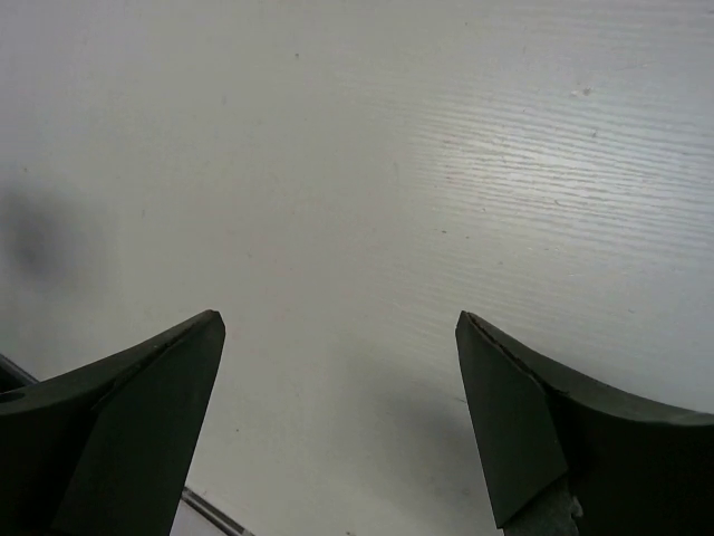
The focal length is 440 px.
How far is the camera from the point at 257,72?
0.317 meters

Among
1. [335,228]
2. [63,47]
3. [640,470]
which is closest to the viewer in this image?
[640,470]

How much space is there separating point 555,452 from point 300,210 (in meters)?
0.245

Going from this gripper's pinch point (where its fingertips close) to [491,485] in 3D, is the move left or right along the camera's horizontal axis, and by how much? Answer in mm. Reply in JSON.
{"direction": "right", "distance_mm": 42}

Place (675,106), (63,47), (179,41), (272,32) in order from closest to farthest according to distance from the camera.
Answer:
1. (675,106)
2. (272,32)
3. (179,41)
4. (63,47)

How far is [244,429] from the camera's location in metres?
0.321

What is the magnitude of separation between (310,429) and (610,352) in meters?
0.188

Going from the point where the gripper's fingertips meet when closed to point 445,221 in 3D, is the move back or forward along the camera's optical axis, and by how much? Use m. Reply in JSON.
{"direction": "forward", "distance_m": 0.103}

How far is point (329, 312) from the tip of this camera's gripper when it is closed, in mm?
139

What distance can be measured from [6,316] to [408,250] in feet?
1.566

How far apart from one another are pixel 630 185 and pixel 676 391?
0.099 meters

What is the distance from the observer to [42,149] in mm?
447

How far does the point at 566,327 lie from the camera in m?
0.223

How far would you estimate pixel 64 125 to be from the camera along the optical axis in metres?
0.430

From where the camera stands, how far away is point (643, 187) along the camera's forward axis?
0.683ft

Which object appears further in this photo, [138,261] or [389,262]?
[138,261]

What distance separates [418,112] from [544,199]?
9.0cm

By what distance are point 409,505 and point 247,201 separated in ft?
0.757

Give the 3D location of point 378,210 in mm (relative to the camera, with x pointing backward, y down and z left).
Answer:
(-272, -40, -13)

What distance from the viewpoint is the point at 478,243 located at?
0.244m

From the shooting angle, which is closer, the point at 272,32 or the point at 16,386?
the point at 272,32

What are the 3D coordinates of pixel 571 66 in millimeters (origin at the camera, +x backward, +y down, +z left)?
(-222, -107, -110)

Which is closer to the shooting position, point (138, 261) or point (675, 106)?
point (675, 106)

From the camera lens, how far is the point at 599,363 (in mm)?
216

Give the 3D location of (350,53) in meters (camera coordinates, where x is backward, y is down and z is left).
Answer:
(-0.282, -0.144, 0.004)

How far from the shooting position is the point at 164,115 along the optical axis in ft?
1.188

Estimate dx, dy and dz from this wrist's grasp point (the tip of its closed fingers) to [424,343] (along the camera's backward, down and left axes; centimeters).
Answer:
(-10.9, 2.4, -4.6)
